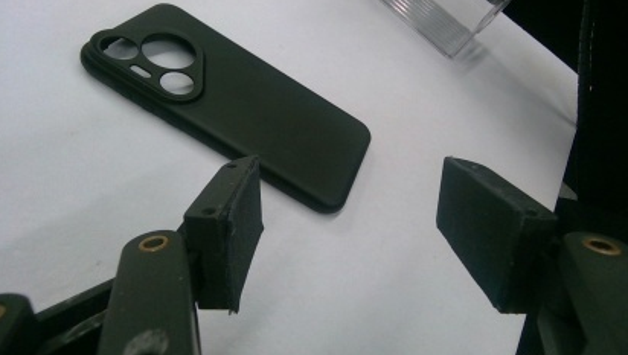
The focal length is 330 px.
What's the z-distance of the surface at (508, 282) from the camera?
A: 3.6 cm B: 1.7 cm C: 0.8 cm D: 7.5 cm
D
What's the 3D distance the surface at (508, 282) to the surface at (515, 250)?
0.8 cm
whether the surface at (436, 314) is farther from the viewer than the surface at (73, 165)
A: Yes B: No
A
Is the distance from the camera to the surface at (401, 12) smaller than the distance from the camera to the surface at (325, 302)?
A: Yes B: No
B
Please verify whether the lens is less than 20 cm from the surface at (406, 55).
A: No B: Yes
A
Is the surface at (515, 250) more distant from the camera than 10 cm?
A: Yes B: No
B
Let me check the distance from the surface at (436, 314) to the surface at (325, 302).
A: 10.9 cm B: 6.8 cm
B
